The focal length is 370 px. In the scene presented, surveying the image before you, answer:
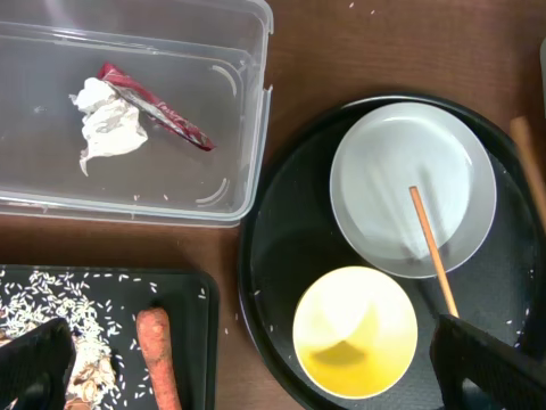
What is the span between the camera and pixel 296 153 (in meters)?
0.398

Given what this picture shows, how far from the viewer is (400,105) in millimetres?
402

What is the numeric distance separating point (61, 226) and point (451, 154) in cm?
42.2

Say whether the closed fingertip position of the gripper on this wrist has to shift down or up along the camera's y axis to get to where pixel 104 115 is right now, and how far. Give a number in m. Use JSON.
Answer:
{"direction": "up", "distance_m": 0.117}

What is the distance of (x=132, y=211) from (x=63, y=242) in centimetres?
7.5

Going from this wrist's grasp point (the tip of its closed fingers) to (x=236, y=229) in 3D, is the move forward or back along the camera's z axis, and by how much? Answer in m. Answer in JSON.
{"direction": "forward", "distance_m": 0.289}

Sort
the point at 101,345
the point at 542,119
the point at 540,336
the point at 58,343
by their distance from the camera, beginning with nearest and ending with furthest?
1. the point at 58,343
2. the point at 101,345
3. the point at 540,336
4. the point at 542,119

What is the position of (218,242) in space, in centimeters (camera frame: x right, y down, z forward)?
(-5.6, 3.8, 38.0)

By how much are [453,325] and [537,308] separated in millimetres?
429

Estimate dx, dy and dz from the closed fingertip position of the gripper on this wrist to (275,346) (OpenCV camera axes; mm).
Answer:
(8, 111, 282)

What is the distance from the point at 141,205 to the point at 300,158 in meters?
0.173

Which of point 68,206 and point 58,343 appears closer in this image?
point 58,343

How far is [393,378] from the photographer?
0.348 m

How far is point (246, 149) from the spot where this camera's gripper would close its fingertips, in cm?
29.0

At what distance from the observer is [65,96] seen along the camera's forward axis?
0.365 m

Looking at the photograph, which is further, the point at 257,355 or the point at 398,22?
the point at 398,22

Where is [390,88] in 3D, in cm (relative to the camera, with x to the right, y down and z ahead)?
(13.5, -13.4, 43.1)

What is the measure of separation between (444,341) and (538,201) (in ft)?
1.425

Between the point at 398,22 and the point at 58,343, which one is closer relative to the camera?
the point at 58,343

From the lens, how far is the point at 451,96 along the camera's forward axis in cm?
44.3

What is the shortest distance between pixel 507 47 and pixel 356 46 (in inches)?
7.70

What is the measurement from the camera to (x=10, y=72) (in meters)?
0.358

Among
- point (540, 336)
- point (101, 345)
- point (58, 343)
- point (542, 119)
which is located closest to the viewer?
point (58, 343)

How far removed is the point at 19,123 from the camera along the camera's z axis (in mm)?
355

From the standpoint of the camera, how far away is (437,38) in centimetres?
44.8

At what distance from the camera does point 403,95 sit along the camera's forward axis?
40.8 centimetres

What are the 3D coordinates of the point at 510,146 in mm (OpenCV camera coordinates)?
(265, -66, 423)
